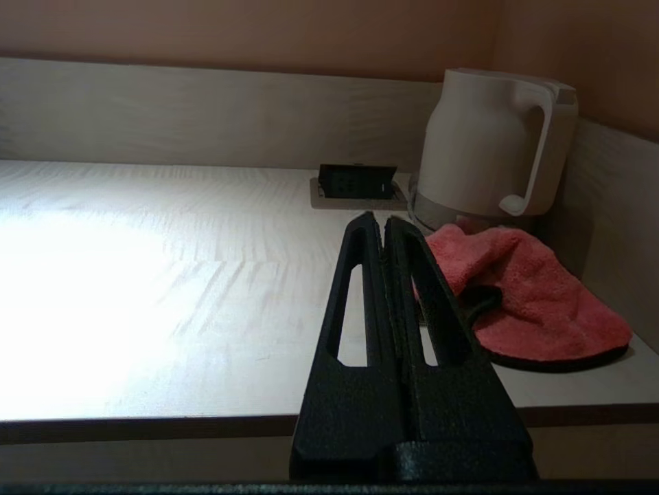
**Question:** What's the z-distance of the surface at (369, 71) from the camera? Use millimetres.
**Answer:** Its depth is about 702 millimetres.

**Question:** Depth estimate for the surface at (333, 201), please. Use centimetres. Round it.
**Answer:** 63 centimetres from the camera.

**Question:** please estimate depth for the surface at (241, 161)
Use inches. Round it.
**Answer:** That's 29 inches.

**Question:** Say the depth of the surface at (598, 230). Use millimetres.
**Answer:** It's about 420 millimetres away.

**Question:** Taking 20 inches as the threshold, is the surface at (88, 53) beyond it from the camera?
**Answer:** yes

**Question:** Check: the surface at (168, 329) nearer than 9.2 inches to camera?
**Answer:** no

